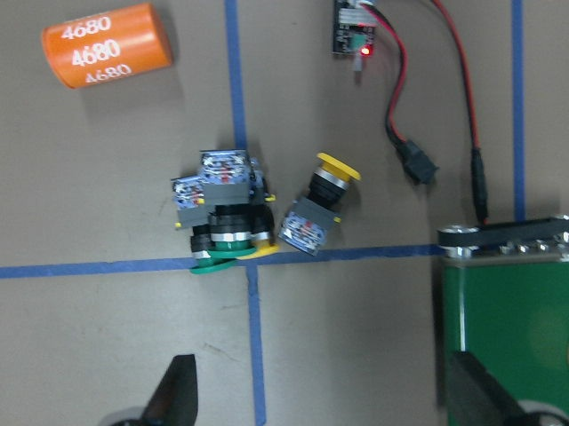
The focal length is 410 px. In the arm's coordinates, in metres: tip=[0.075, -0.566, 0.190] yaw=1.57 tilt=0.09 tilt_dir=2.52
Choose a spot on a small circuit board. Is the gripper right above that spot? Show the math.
Small circuit board: pixel (356, 27)
Spot straight below the gripper: (291, 271)
Offset right in the picture ≈ 0.057 m
Offset up in the picture ≈ 0.203 m
Picture right, in the arm's axes = (cos(yaw), sin(yaw)) = (cos(1.57), sin(1.57)) = (0.001, 1.000)
Picture up, in the arm's axes = (-sin(yaw), cos(yaw)) = (-1.000, 0.001)
Move = offset right × picture right + offset up × picture up = 0.057 × (0.001, 1.000) + 0.203 × (-1.000, 0.001) = (-0.203, 0.057) m
New position = tip + move = (0.075, -0.566) + (-0.203, 0.057) = (-0.128, -0.509) m
Length of the move = √((-0.203)² + 0.057²) = 0.211 m
Lined up (within 0.02 m)? 0.211 ≥ 0.02, so no
